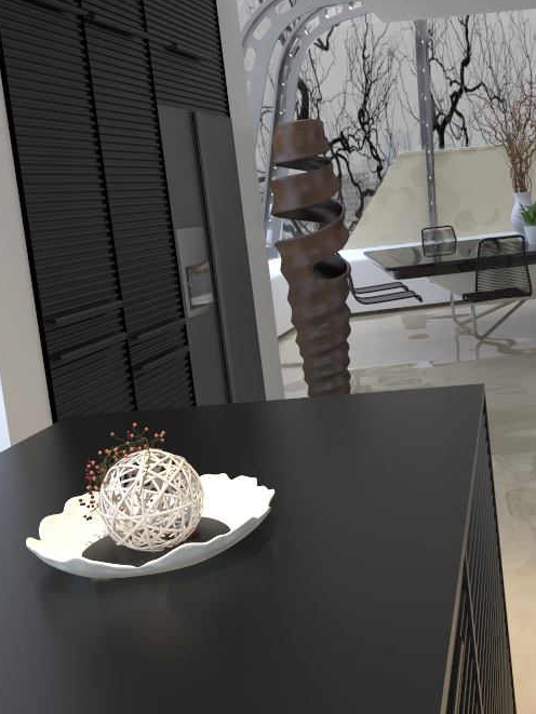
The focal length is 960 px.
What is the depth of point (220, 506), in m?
1.304
